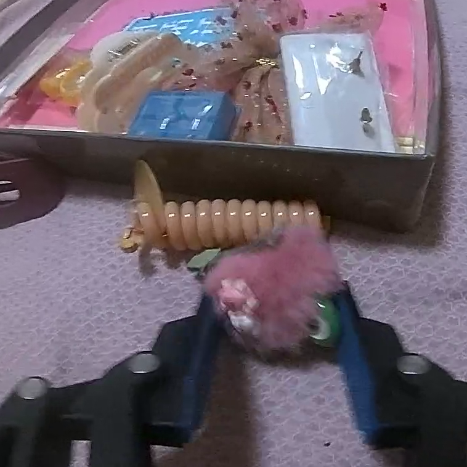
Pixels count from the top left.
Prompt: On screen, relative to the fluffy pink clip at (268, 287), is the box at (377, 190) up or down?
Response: Up.

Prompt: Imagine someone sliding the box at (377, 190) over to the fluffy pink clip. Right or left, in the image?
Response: Left.

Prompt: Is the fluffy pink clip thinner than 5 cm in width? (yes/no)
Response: Yes.

